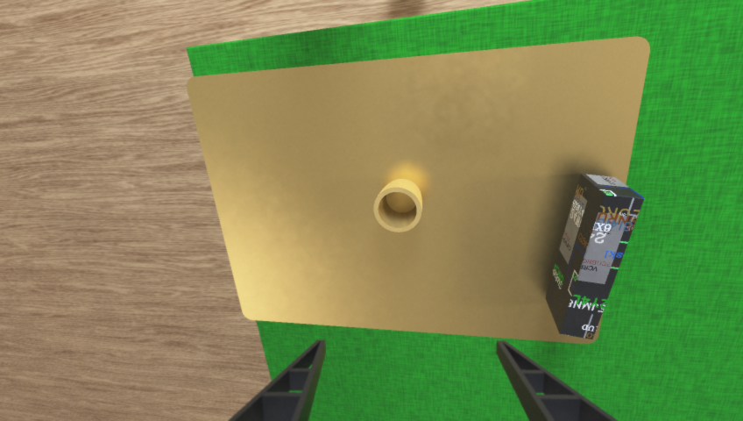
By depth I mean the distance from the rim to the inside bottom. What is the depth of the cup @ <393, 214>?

about 3.6 cm

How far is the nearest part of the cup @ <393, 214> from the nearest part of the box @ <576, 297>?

about 14.8 cm

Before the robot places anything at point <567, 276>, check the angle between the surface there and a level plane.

about 90 degrees

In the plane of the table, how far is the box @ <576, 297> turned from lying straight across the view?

about 87 degrees

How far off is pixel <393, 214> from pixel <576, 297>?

about 19.4 cm

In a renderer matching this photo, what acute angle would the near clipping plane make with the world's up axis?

about 65 degrees

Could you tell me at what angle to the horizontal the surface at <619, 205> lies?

about 0 degrees

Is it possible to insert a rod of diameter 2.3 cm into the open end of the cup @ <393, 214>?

yes

